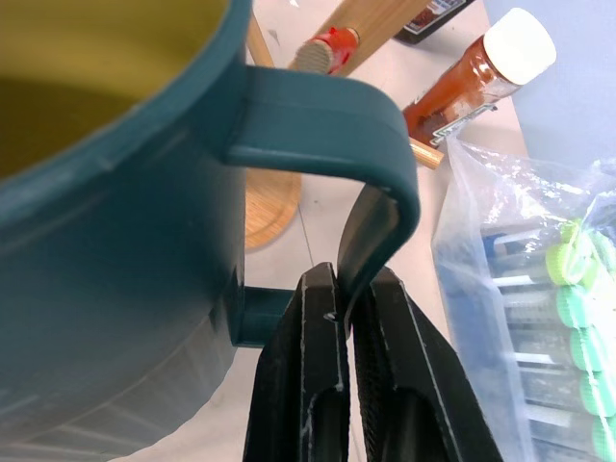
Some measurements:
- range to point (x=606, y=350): 269 millimeters
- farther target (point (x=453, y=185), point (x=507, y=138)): point (x=507, y=138)
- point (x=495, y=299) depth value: 311 millimeters
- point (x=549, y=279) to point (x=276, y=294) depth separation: 176 millimeters
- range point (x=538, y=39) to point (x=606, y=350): 223 millimeters
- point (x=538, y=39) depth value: 252 millimeters
